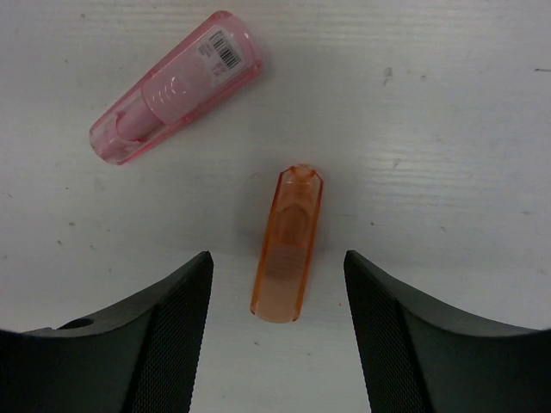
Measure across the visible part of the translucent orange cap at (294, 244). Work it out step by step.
Actual size ≈ 2.4 cm
Edges: (263, 239), (312, 248)
Size in the image = √((312 − 263)² + (248 − 239)²) = 50 px
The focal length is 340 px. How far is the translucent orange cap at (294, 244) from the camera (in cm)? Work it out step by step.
Distance = focal length × actual size ÷ size in the image = 340 × 2.4 ÷ 50 = 16.3 cm
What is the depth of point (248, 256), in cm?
17.8
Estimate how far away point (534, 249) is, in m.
0.166
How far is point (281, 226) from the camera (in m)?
0.158
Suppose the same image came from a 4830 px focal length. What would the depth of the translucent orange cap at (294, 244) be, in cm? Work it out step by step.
Distance = focal length × actual size ÷ size in the image = 4830 × 2.4 ÷ 50 = 231.8 cm
